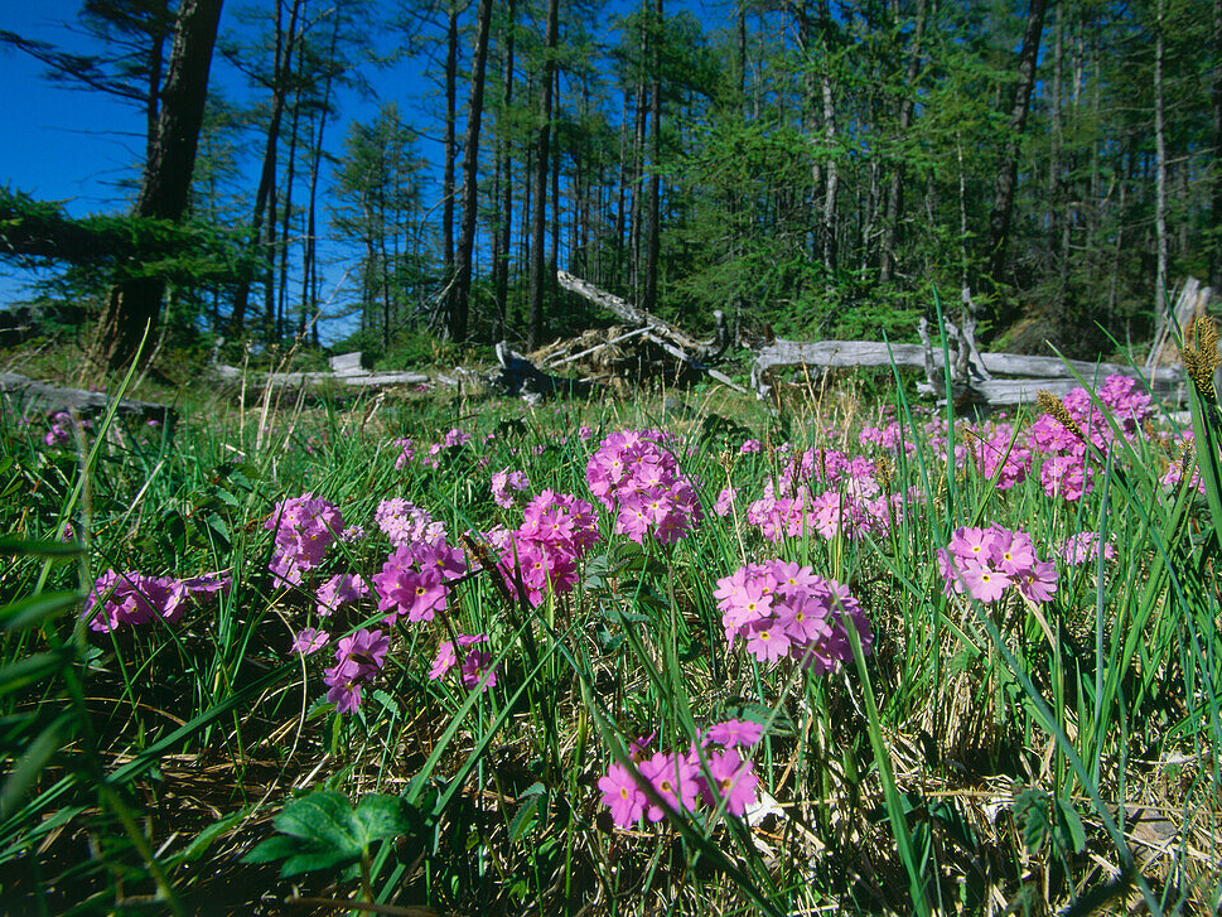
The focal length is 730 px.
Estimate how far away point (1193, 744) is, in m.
0.302
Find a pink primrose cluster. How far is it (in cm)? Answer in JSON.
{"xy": [685, 777], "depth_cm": 23.7}
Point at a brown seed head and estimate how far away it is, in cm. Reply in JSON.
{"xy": [1202, 356], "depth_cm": 28.1}
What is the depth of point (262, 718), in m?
0.351
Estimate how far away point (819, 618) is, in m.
0.258
